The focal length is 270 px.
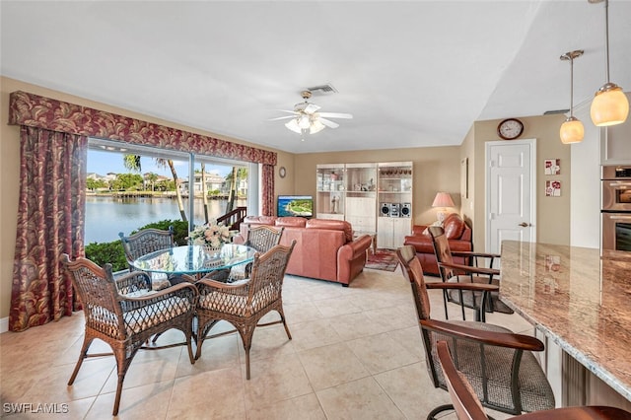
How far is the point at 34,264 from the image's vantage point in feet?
8.65

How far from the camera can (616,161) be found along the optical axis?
10.1 ft

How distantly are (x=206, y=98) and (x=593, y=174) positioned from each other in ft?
16.0

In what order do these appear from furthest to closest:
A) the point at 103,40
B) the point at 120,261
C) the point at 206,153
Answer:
the point at 206,153 → the point at 120,261 → the point at 103,40

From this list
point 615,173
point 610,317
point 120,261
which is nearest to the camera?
point 610,317

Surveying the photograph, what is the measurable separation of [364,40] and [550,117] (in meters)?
3.42

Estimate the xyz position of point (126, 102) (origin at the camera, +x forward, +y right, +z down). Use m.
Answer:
(3.23, -2.28, -1.30)

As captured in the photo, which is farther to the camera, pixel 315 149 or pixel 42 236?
pixel 315 149

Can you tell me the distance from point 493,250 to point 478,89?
8.19 ft

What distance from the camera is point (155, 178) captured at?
14.0 feet

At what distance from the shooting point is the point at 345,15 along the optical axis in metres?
1.80

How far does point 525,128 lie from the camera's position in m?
3.88

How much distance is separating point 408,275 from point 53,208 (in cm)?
346

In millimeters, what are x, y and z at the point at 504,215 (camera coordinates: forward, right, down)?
(4016, 2830, 81)

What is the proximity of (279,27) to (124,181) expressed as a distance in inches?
128

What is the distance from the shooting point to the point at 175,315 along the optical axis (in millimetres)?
2004

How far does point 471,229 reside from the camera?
4.28 m

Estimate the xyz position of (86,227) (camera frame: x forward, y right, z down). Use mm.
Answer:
(3301, -2825, 213)

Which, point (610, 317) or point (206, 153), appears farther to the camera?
point (206, 153)

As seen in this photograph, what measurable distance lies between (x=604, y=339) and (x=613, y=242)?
11.5ft

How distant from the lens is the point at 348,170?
6801 mm

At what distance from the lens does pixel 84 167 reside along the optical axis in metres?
3.01

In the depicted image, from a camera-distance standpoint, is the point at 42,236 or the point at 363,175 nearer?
the point at 42,236
